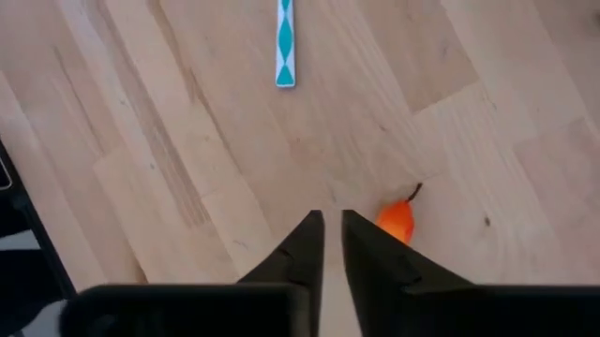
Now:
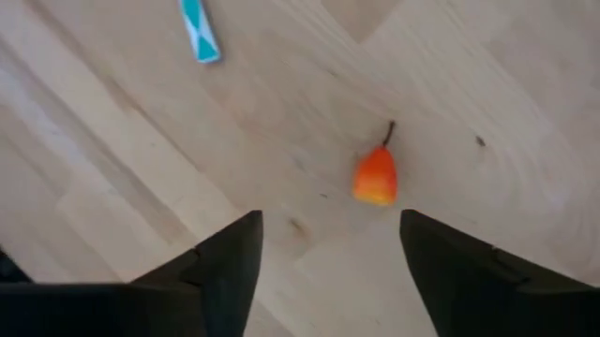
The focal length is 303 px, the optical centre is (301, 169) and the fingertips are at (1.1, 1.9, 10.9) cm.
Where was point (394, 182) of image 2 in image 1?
[410, 233]
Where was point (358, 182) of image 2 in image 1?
[380, 224]
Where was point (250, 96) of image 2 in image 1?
[308, 126]
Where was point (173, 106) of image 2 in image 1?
[238, 112]
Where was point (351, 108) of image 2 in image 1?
[390, 161]
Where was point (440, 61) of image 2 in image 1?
[473, 147]
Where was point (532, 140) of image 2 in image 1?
[529, 234]
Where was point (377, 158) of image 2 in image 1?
[399, 209]
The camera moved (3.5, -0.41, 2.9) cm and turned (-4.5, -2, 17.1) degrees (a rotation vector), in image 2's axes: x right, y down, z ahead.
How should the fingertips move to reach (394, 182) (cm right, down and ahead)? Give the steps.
Same point in image 1: (410, 233)
Lens distortion: small
Corrected for the turn = (410, 233) rotated by (4.5, 2, -17.1) degrees = (432, 173)
Shift in x = 432 − 394 = 38 px
Pixels from centre = 432 − 301 = 131 px
Depth = (focal length × move right − pixels from centre × move ahead) / shift = (303 × 3.5 − 131 × 2.9) / 38 = (1060.5 − 379.9) / 38 = 680.6 / 38 = 17.9 cm
Right of the camera = (x − centre x) × depth / focal length = (394 − 301) × 17.9 / 303 = 5.5 cm
Down from the camera = (y − centre y) × depth / focal length = (182 − 169) × 17.9 / 303 = 0.8 cm
From the fingertips = (right, down, depth) − fingertips = (5.5, 0.8, 17.9) − (1.1, 1.9, 10.9) = (4.4, -1.1, 7.0) cm
Between the fingers? no
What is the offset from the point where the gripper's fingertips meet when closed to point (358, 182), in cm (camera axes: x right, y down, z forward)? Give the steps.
Same point in image 1: (380, 224)
Lens distortion: small
Corrected for the turn = (380, 224) rotated by (4.5, 2, -17.1) degrees = (400, 173)
Shift in x = 400 − 358 = 42 px
Pixels from centre = 400 − 301 = 99 px
Depth = (focal length × move right − pixels from centre × move ahead) / shift = (303 × 3.5 − 99 × 2.9) / 42 = (1060.5 − 287.1) / 42 = 773.4 / 42 = 18.4 cm
Right of the camera = (x − centre x) × depth / focal length = (358 − 301) × 18.4 / 303 = 3.5 cm
Down from the camera = (y − centre y) × depth / focal length = (182 − 169) × 18.4 / 303 = 0.8 cm
From the fingertips = (right, down, depth) − fingertips = (3.5, 0.8, 18.4) − (1.1, 1.9, 10.9) = (2.4, -1.1, 7.5) cm
Between the fingers? no
